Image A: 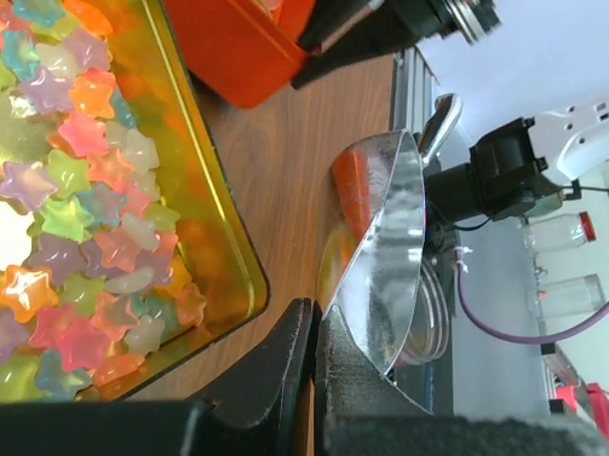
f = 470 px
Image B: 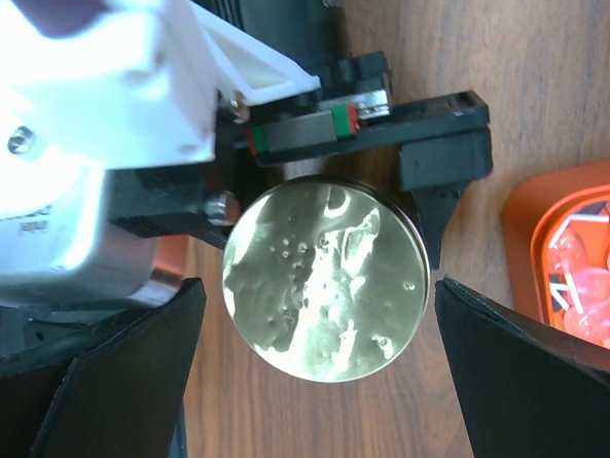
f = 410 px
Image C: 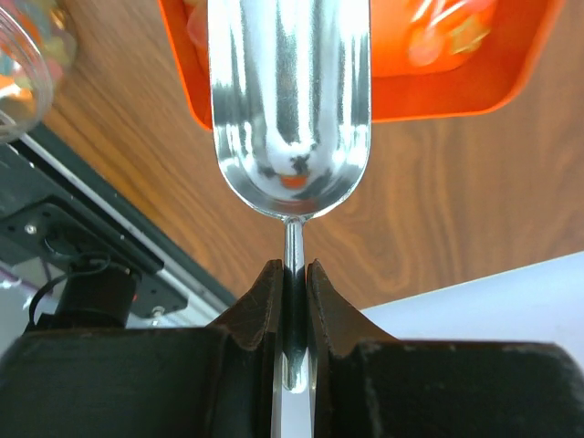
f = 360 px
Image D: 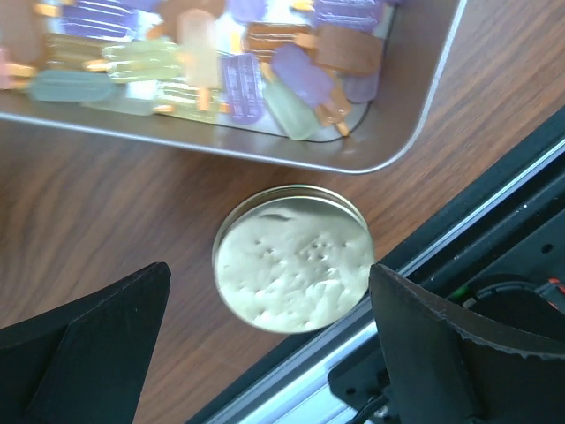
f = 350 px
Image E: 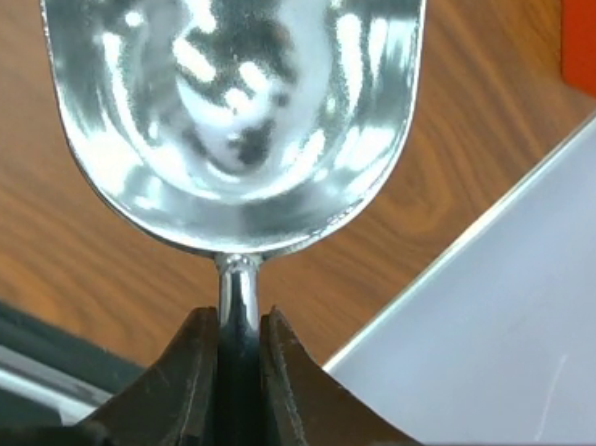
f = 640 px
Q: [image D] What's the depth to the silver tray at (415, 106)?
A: 114 mm.
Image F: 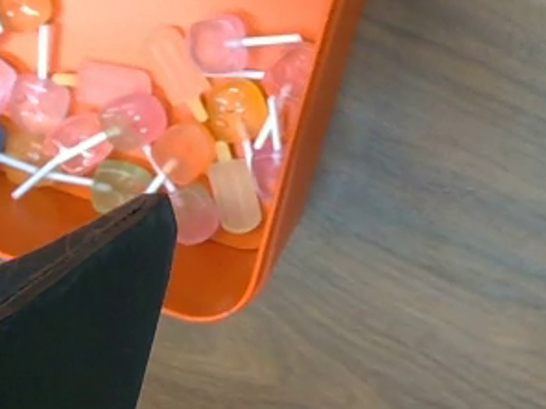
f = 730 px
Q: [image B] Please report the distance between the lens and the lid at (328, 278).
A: 154 mm.
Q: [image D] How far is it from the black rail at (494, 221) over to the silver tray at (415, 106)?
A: 109 mm.
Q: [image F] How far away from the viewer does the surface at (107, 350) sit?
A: 121 mm.
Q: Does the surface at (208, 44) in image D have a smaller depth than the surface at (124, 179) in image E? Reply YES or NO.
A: NO.
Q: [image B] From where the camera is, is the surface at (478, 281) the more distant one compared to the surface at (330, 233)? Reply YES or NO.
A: YES.
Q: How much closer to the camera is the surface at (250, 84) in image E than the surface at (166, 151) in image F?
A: 170 mm.
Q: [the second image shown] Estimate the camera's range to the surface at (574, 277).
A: 191 mm.
